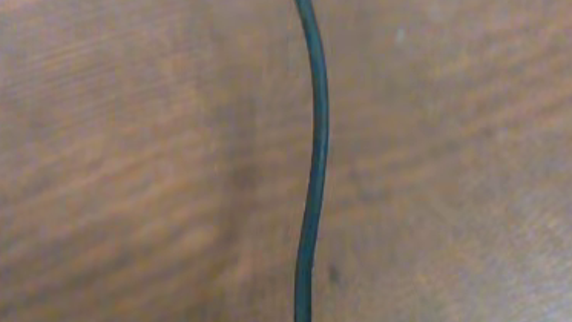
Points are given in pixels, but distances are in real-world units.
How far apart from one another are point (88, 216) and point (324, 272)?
68mm

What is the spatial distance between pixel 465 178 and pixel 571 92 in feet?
0.163

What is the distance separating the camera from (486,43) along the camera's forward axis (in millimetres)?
166

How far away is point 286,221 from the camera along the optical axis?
142mm

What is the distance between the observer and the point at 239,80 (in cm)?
15.8

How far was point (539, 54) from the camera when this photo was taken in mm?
165

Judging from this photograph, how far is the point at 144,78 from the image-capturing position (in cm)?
15.7

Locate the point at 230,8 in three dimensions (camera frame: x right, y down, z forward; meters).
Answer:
(-0.018, -0.049, 0.167)

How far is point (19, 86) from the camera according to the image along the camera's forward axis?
0.508 ft

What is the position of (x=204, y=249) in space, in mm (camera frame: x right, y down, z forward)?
(-22, 25, 138)

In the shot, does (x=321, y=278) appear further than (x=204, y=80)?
No

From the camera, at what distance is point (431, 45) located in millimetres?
165

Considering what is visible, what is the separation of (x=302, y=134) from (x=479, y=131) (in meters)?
0.055

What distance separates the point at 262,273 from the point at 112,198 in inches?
1.87

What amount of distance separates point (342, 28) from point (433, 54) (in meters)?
0.031

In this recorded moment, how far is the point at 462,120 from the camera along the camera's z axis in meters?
0.155

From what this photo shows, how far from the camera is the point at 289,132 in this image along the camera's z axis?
15.2 cm

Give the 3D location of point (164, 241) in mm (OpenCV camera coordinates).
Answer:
(-33, 22, 139)

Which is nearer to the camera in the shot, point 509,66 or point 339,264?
point 339,264

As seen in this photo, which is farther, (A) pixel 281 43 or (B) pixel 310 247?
(A) pixel 281 43

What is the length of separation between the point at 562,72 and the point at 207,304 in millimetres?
135
